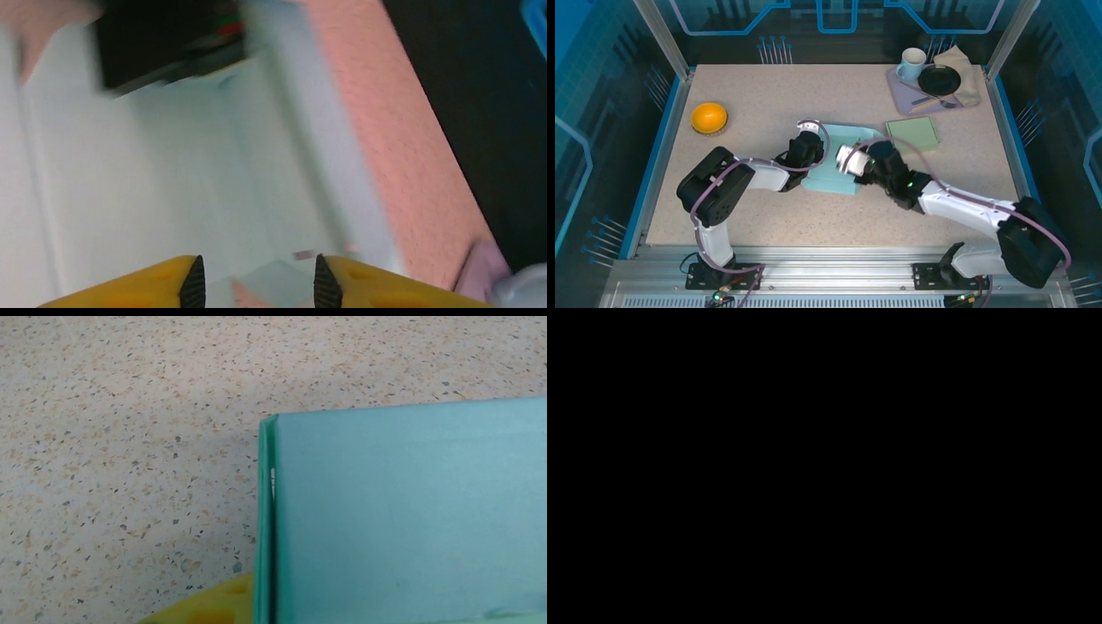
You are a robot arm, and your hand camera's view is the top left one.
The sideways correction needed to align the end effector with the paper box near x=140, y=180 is 7.4 centimeters left.
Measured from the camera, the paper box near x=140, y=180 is 23.4 centimeters away.
